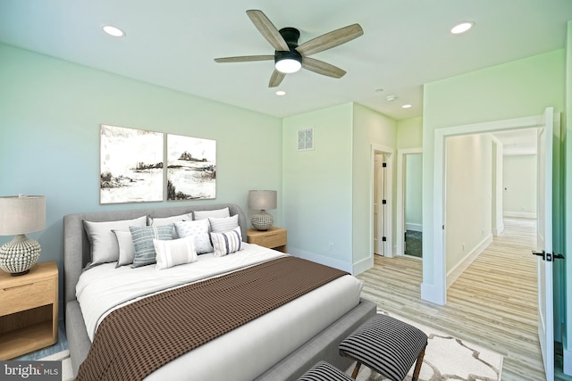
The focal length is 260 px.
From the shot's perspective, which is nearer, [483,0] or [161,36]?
[483,0]

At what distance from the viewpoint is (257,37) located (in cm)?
228

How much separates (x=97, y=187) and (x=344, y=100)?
3.52 m

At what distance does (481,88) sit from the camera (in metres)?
2.90

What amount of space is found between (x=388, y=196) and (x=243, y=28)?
4.10m

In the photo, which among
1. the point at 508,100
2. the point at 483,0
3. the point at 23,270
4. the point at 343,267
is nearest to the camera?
the point at 483,0

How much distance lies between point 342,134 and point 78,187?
359 centimetres

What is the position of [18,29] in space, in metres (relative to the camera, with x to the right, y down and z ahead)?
(-2.30, -1.38, 2.19)

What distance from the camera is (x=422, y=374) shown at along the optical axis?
6.56 ft

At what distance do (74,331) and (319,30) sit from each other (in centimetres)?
306

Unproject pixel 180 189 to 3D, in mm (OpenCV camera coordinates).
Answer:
(-1514, -13, 3652)

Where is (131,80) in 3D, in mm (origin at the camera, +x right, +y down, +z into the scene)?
(-1917, -1367, 3178)

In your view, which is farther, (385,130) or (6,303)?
(385,130)

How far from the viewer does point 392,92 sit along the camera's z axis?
3588mm

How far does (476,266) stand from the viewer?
15.0 ft

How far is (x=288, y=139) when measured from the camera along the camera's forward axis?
5004 mm

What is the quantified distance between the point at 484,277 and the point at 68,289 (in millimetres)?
5461

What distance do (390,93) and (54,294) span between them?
4438 mm

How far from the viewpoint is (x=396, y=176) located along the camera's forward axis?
16.8 feet

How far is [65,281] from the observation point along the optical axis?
249cm

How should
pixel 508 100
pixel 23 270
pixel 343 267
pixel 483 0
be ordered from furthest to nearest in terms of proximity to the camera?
pixel 343 267 → pixel 508 100 → pixel 23 270 → pixel 483 0

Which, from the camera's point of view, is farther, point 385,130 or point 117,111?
point 385,130

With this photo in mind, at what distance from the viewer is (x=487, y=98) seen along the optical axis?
286 cm
